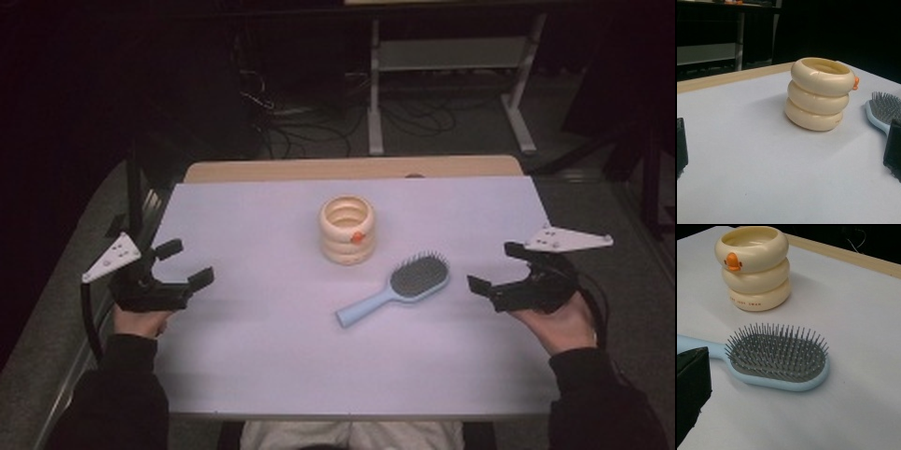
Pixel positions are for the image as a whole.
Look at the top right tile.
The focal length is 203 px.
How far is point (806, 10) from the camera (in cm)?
141.5
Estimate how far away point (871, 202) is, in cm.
23.1
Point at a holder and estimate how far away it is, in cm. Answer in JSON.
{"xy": [820, 94], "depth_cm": 30.1}
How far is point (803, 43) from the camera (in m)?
1.502
